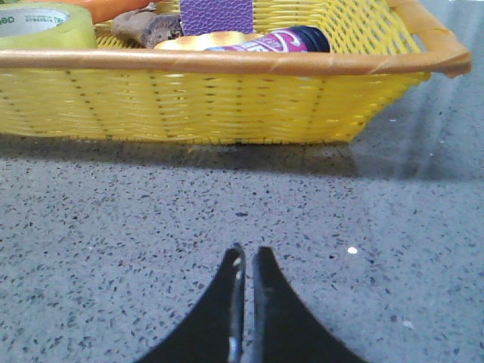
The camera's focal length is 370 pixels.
Q1. Would getting the purple block at (204, 17) to the yellow basket at (110, 91) involve moving it closer to the camera or farther from the camera?
A1. closer

Q2. Looking at this shot, are the fingertips on the right side of the tape? Yes or no?
A2. yes

Q3. The camera is staying still. Which way should the yellow basket at (110, 91) move so it's centred from side to side in the photo?
A3. right

Q4. Hey, is the purple block at (204, 17) off to the right of your fingertips? Yes or no?
A4. no

Q5. Does moving the tape to where the yellow basket at (110, 91) is mean moving it farther from the camera or closer to the camera?
A5. closer

Q6. Judging by the image, which way, down or up, should the tape go to reach the yellow basket at (110, 91)?
A6. down

